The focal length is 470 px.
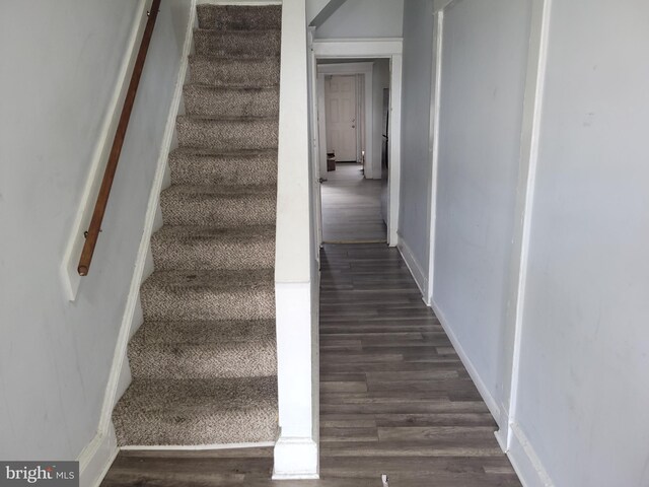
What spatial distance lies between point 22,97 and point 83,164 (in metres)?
0.40

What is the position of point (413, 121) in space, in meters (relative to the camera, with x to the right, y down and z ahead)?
(0.79, -1.09, 4.23)

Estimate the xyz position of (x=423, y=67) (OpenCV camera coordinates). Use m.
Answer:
(0.79, -1.40, 3.76)

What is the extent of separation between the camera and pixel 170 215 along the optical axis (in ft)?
9.08

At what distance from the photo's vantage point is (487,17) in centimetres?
233

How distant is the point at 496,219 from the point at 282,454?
1.42 meters

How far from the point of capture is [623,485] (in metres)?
1.29

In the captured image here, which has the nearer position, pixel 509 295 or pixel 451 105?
pixel 509 295

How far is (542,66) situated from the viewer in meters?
1.72

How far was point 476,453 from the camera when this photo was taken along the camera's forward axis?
6.83ft

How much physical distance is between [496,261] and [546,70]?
2.95 ft

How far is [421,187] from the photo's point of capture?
12.9 ft

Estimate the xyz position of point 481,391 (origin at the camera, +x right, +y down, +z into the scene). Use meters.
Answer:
(0.82, 0.78, 2.49)

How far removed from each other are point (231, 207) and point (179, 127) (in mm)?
759

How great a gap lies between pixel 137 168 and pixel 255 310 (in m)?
0.96

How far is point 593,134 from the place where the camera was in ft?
4.58

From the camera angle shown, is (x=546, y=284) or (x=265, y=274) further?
(x=265, y=274)

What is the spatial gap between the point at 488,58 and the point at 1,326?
229cm

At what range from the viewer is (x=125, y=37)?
7.64ft

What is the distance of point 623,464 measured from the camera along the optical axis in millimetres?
1282

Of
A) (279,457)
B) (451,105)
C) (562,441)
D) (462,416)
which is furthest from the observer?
(451,105)

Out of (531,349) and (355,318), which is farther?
(355,318)

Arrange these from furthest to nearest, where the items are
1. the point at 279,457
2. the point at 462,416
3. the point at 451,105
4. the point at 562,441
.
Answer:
the point at 451,105
the point at 462,416
the point at 279,457
the point at 562,441
